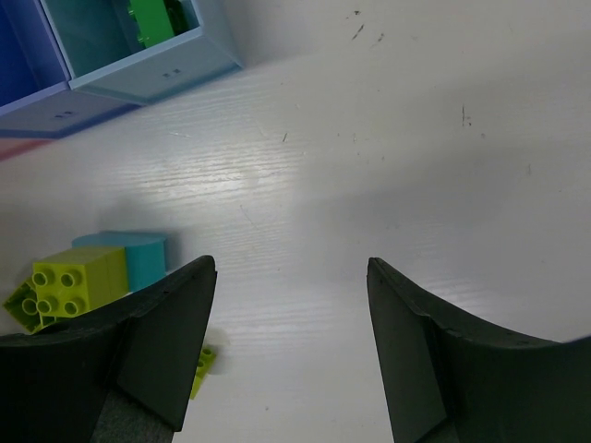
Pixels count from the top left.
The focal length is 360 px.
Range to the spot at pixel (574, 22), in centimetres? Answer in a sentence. In this image, the depth of the spot at pixel (574, 22) is roughly 21.5 centimetres.
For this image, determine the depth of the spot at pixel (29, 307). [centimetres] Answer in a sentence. The distance between the lens and the spot at pixel (29, 307) is 26.9 centimetres.
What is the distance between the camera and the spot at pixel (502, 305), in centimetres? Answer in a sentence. The range from the camera to the spot at pixel (502, 305) is 25.0 centimetres.
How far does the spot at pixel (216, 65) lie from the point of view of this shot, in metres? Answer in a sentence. The distance between the lens and the spot at pixel (216, 65) is 0.220 metres.
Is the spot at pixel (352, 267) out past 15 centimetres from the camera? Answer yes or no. Yes.
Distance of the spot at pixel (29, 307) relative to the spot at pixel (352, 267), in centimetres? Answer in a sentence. A string stretched from the spot at pixel (352, 267) to the spot at pixel (29, 307) would measure 24.3 centimetres.
